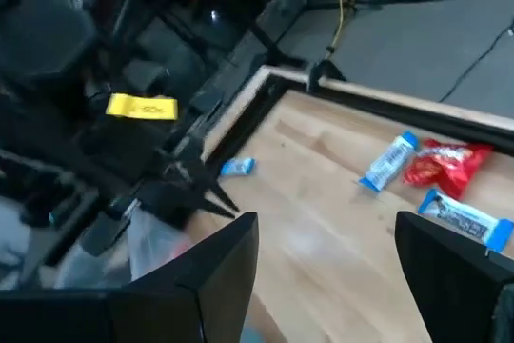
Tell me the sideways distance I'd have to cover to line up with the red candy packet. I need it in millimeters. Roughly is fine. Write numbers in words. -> right: one hundred forty-eight millimetres
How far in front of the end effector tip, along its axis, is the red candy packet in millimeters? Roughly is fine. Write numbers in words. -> two hundred twenty-eight millimetres
